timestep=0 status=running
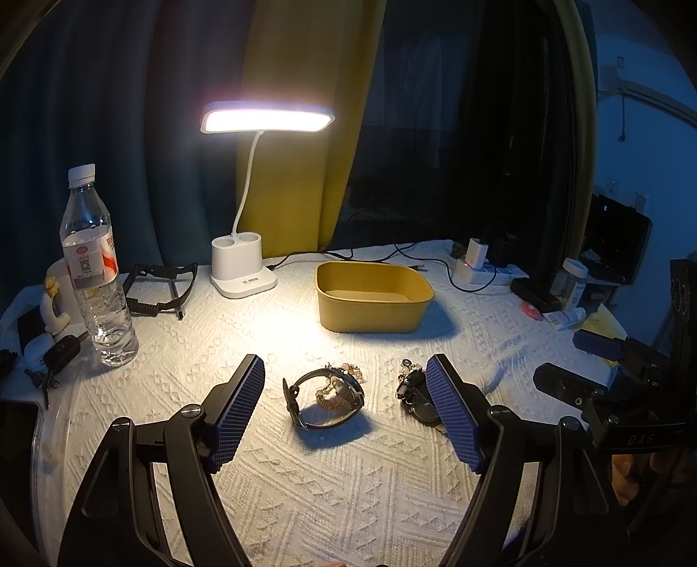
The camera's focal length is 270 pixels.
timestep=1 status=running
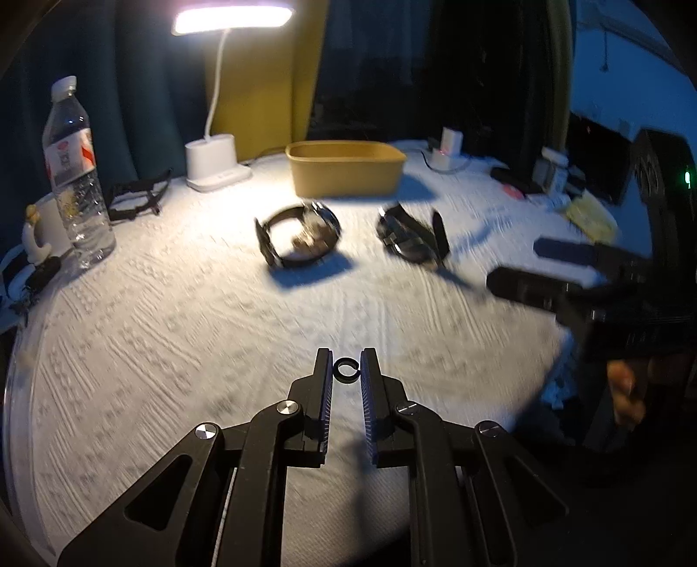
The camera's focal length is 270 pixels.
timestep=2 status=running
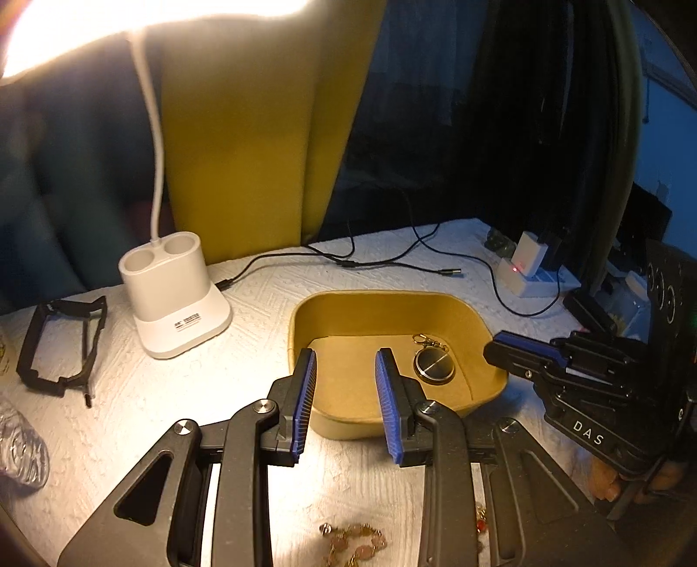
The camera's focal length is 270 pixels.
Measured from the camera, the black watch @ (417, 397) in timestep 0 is 235 millimeters away.
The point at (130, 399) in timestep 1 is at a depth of 116 millimeters.
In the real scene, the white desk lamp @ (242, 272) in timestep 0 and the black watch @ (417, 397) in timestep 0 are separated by 338 millimeters, point to point.
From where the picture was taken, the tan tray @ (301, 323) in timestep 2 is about 208 millimeters away.
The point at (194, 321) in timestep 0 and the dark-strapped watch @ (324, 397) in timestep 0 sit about 210 millimeters from each other.
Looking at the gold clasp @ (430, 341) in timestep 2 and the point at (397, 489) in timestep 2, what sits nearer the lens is the point at (397, 489) in timestep 2.
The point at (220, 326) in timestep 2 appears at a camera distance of 235 millimeters.
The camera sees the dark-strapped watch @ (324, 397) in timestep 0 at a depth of 256 millimeters.
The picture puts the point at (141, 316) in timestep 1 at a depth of 167 millimeters.
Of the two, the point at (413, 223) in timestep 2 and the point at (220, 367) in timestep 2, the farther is the point at (413, 223) in timestep 2.
